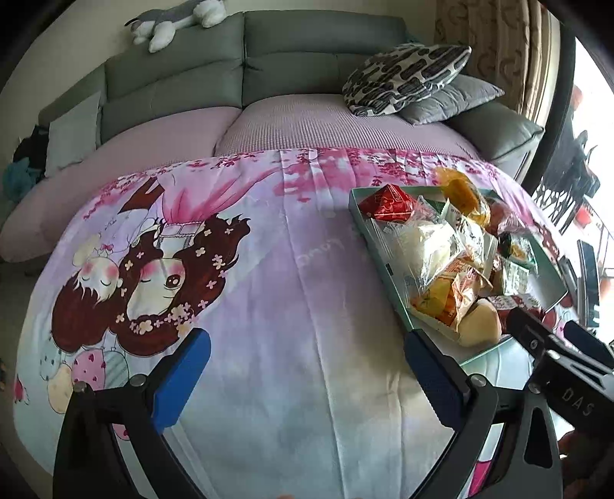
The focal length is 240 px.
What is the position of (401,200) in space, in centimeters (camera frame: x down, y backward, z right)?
(-6.9, -23.4, 10.4)

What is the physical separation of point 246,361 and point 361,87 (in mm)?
704

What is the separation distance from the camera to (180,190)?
0.329 metres

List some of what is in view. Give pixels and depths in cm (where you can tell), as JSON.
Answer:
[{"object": "patterned pillow", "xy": [403, 77], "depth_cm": 43.5}, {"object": "grey sofa", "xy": [245, 68], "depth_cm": 72.3}, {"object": "plush toy", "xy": [172, 19]}]

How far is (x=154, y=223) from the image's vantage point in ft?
0.928

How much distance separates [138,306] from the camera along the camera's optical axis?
0.209m

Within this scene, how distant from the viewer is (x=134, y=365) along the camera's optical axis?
167mm

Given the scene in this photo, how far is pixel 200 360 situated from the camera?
3.82 inches

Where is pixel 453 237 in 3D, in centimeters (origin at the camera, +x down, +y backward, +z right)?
(-2.6, -19.6, 14.3)

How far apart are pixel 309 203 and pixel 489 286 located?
0.243 metres

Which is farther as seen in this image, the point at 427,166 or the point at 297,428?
the point at 427,166

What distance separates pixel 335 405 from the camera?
15.7 centimetres

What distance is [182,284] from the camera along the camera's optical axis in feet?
0.751

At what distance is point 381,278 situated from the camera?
231 millimetres

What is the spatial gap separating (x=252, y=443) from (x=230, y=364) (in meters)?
0.070

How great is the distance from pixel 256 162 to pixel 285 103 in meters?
0.457

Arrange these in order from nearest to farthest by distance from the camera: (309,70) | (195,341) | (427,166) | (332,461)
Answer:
(195,341)
(332,461)
(427,166)
(309,70)

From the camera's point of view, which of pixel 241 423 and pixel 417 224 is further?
pixel 417 224
